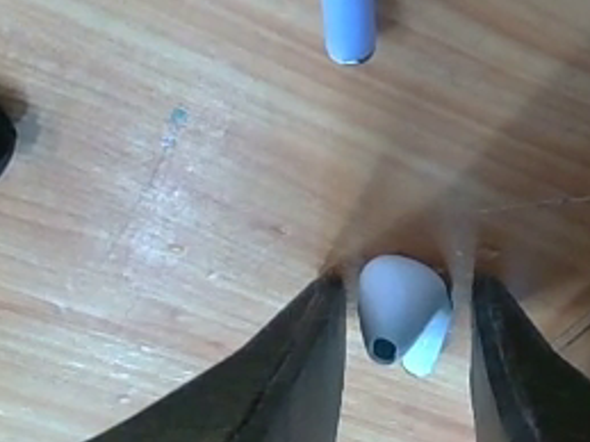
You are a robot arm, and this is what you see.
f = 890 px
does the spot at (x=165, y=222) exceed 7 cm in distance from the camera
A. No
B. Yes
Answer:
B. Yes
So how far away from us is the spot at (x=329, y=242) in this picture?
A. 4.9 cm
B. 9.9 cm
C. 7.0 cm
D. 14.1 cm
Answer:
D. 14.1 cm
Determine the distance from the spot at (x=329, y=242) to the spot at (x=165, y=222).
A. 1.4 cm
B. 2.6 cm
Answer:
B. 2.6 cm
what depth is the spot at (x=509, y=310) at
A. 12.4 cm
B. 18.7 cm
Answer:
A. 12.4 cm
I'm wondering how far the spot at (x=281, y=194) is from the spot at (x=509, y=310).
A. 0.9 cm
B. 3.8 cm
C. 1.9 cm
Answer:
B. 3.8 cm
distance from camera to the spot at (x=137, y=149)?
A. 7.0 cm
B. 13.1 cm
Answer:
B. 13.1 cm
